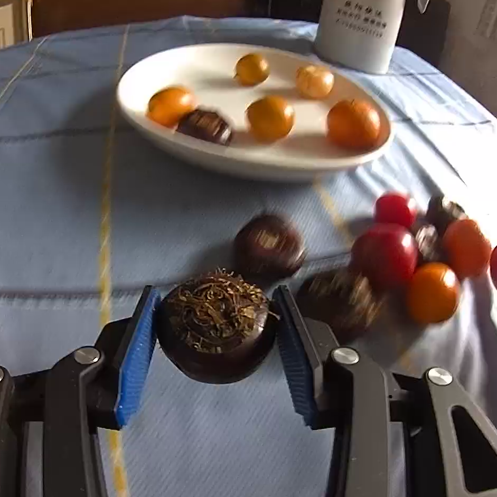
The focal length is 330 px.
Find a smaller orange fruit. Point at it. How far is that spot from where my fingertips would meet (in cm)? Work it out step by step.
Where the fingertips would meet: pixel (214, 299), depth ≈ 13.1 cm
Smaller orange fruit: pixel (271, 115), depth ≈ 24.0 cm
Ahead = object depth - fingertip depth = 24.0 - 13.1 = 10.9 cm
Right of the fingertips ≈ 4.4 cm
Down from the fingertips ≈ -11.1 cm
Straight-line distance = √(ahead² + right² + down²) = √(10.9² + 4.4² + (-11.1)²) = 16.2 cm
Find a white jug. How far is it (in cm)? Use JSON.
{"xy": [362, 13], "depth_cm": 39.0}
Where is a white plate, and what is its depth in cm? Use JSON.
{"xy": [203, 68], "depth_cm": 34.8}
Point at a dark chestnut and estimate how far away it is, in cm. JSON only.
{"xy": [215, 325], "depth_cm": 9.8}
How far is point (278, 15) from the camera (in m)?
1.024
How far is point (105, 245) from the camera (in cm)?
19.1
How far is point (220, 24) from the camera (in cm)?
55.4
